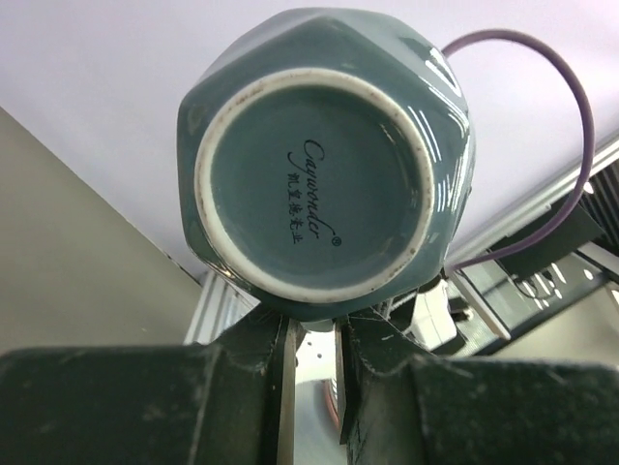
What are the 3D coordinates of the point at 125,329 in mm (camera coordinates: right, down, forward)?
(-239, 122, 473)

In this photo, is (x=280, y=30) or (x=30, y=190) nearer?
(x=280, y=30)

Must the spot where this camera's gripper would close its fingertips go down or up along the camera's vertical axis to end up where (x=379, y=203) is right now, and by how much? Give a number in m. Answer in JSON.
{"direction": "up", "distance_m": 0.025}

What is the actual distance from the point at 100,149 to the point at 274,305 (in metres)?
0.665

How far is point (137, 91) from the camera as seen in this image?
0.604 m

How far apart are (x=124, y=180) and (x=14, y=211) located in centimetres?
22.4

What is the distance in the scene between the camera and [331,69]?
63mm

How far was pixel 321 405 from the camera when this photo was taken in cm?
76.0

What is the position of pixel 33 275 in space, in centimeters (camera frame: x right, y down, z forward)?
(-31.0, 4.7, 41.2)

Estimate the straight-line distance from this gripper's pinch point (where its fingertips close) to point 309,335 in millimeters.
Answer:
346

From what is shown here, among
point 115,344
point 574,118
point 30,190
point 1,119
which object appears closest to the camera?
point 115,344

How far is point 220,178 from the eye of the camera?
7.4 centimetres

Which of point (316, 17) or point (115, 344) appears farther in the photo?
point (115, 344)

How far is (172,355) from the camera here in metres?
0.039

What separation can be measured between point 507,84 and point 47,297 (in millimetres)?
749

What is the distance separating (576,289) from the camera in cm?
399.8

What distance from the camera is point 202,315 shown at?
632 mm

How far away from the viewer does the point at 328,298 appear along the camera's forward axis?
0.079m

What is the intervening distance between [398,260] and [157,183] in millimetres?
668

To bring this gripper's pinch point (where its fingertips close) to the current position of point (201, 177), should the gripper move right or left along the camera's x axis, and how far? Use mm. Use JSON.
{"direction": "left", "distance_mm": 23}

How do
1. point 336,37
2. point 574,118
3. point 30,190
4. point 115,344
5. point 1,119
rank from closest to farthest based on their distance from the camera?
point 336,37 < point 115,344 < point 30,190 < point 1,119 < point 574,118

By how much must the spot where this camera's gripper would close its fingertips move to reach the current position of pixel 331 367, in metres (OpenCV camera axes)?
(0.020, 0.150, 0.326)

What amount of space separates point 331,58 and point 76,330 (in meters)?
0.460

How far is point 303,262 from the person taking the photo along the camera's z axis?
3.12 inches

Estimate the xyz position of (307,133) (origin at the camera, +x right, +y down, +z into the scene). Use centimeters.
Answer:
(-0.1, -1.8, 6.9)
